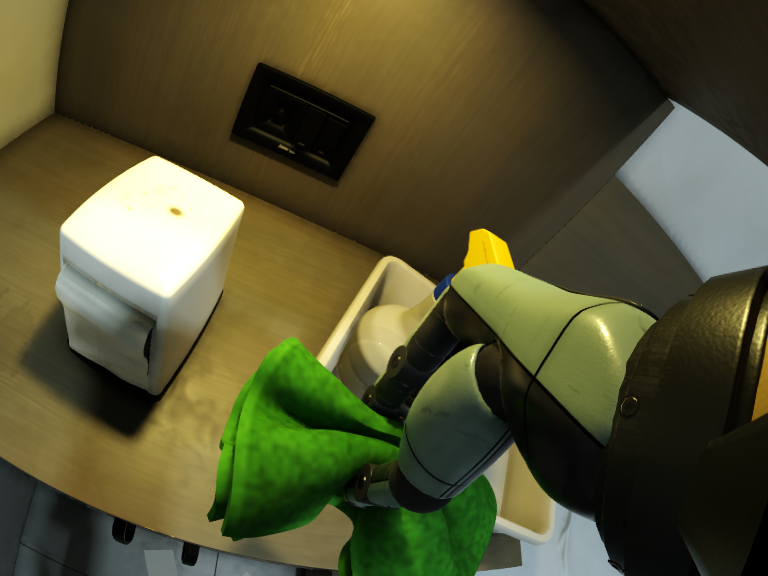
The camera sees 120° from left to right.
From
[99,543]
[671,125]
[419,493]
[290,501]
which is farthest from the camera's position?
[99,543]

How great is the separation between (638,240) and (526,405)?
0.658m

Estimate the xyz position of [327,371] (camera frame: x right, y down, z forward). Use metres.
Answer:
(-0.025, 0.037, 0.160)

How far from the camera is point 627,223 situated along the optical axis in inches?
20.80

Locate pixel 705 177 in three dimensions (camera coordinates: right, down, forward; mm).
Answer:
(578, -199, 461)

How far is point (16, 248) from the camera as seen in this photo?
258 mm

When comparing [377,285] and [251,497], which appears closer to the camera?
[251,497]

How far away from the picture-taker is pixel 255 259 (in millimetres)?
448

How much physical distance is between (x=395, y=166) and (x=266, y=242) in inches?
8.04

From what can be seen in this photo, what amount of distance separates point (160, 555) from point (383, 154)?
117.4 centimetres

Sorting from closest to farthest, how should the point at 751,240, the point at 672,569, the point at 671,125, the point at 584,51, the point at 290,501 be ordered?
the point at 672,569, the point at 290,501, the point at 584,51, the point at 671,125, the point at 751,240

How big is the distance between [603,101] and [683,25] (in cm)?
23.1

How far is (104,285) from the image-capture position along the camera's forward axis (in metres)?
0.195

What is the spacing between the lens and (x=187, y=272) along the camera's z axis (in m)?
0.217

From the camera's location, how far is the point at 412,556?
0.127 meters

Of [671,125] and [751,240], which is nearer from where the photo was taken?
[671,125]

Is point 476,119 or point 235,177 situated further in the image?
point 235,177

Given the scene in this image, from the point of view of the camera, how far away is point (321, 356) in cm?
32.0

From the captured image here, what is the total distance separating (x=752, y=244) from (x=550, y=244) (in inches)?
22.97

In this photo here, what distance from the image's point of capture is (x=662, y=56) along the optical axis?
265 mm

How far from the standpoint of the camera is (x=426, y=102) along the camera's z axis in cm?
42.1

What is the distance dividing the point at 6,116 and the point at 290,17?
16.99 inches

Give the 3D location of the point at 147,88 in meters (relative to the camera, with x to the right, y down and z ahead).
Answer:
(-0.333, -0.281, 0.389)
